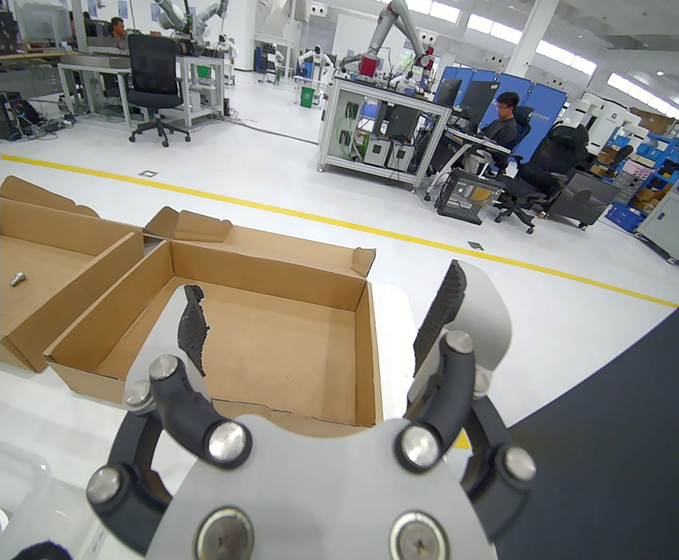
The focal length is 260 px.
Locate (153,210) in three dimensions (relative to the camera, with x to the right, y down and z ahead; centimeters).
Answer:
(-118.2, -40.7, 171.1)

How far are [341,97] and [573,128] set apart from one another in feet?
7.62

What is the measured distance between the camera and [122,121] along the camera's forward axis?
2.88 meters

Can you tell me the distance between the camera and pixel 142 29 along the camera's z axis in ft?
8.51

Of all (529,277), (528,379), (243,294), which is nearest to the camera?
(243,294)

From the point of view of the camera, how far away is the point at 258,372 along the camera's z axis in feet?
1.04

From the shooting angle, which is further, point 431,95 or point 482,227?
point 431,95

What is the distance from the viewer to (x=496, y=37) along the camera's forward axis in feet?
15.96

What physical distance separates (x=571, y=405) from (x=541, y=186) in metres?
2.87

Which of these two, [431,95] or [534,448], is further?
[431,95]

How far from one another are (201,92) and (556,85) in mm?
7175

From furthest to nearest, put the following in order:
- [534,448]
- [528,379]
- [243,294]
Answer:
[528,379] > [534,448] > [243,294]

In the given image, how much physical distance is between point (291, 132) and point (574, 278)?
3704mm

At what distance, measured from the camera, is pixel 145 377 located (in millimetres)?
78

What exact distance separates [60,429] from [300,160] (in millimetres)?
2960

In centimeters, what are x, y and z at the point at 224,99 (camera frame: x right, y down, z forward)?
(-145.7, -243.4, 353.1)

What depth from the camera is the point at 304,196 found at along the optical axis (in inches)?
87.58

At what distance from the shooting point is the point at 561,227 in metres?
2.89

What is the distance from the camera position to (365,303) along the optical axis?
37.7cm

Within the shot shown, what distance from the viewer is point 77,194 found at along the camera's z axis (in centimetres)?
172.4

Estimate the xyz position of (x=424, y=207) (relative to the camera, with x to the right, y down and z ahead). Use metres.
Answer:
(0.959, -0.624, 2.488)

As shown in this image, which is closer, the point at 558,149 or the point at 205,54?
the point at 558,149

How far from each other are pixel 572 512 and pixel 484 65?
752.5 centimetres
